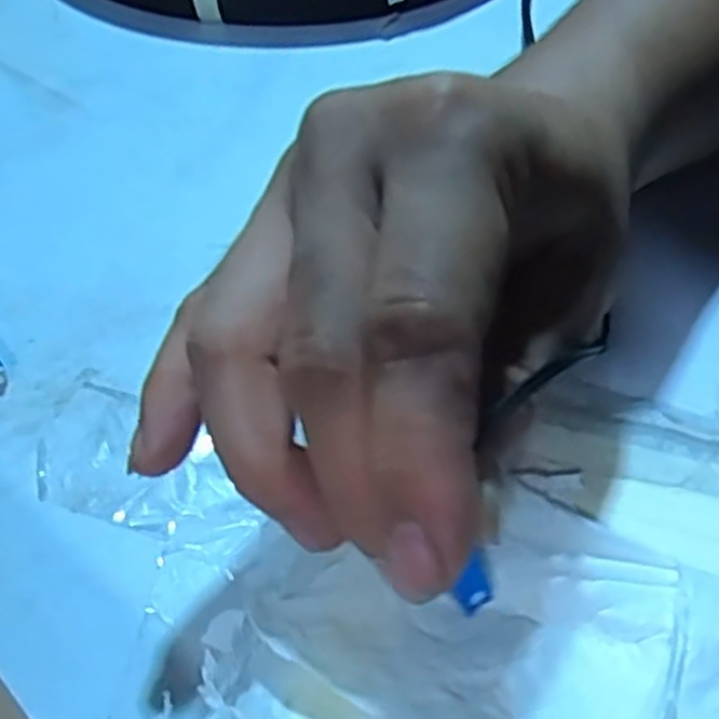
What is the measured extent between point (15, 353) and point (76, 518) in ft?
0.244

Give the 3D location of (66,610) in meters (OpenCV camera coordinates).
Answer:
(-0.080, 0.069, 0.227)

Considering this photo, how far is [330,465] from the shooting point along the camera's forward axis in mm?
162

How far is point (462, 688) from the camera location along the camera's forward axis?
17.5 centimetres

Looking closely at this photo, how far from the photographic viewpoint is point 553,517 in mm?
195

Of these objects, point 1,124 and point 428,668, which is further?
point 1,124

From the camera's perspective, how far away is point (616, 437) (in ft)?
0.757

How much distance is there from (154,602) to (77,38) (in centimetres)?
31.8

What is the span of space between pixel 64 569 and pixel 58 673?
0.032 meters

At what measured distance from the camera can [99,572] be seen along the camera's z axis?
9.27 inches

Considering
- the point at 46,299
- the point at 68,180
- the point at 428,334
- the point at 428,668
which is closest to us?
the point at 428,334

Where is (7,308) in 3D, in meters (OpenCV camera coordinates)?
(-0.125, -0.017, 0.306)

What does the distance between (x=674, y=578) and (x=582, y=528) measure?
0.024m

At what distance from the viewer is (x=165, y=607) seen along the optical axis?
0.227 m

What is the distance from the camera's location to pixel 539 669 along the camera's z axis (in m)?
0.180

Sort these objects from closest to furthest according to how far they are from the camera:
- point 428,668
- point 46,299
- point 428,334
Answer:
point 428,334, point 428,668, point 46,299

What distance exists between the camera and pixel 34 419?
272 mm

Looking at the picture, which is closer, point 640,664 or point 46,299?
point 640,664

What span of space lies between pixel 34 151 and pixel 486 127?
0.892 feet

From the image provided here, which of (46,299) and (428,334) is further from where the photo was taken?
(46,299)

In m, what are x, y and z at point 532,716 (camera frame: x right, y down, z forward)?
(0.036, 0.075, 0.171)

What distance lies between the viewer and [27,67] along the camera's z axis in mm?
417

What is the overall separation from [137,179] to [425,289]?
0.809ft
